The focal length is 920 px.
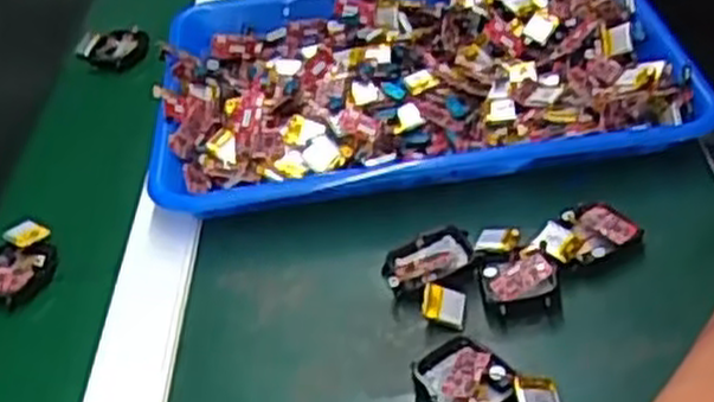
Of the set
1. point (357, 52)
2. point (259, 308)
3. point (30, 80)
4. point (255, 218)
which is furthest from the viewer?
point (30, 80)

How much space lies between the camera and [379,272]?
0.49 metres

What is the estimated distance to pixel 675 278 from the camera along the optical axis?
1.525ft

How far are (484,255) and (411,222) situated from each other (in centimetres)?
5.8

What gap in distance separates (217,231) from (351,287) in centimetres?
9.3

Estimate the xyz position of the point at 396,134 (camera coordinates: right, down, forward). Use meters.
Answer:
(0.023, -0.039, 0.547)

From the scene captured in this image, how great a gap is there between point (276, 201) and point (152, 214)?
0.230ft

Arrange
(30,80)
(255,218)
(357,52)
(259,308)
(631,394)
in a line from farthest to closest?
(30,80) > (357,52) > (255,218) > (259,308) > (631,394)

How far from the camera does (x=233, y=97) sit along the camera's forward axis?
565 millimetres

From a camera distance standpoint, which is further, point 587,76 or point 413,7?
point 413,7

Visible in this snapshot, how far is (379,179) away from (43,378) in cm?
20.5

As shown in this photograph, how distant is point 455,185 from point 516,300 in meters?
0.10

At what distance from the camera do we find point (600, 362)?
0.42 metres

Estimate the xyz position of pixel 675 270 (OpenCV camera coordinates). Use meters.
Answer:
(0.164, 0.036, 0.468)

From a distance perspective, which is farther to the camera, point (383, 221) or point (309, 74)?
point (309, 74)

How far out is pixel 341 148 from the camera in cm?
52.6

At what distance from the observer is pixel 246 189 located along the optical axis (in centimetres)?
51.1

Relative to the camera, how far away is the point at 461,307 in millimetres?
452

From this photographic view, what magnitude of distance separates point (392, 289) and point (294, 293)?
2.14 inches

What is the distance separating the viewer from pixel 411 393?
42.0 centimetres

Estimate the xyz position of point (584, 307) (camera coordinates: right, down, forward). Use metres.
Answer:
(0.113, 0.053, 0.454)

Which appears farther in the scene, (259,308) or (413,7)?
(413,7)

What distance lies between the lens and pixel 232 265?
50.7 cm
